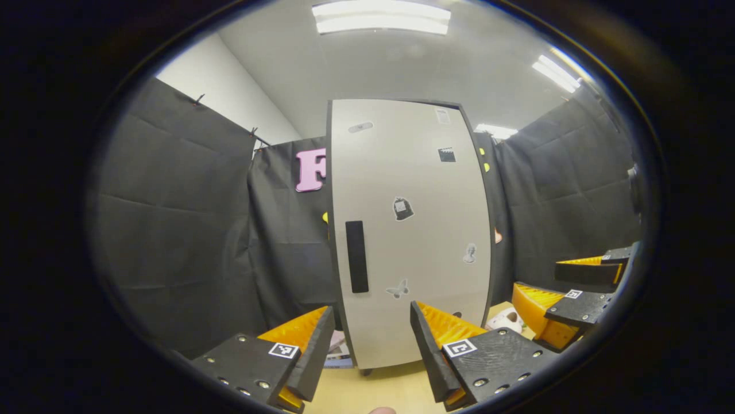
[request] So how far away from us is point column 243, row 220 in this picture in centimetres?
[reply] 100.5
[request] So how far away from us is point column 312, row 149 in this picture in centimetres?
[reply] 123.7
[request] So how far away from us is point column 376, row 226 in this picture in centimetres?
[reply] 38.4
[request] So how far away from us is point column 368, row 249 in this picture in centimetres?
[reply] 37.9
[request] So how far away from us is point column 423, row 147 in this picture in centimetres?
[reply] 40.8
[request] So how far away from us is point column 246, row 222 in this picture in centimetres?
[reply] 102.3
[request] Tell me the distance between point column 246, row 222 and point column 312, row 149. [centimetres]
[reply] 74.0
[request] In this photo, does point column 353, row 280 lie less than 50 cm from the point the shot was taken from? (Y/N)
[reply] Y
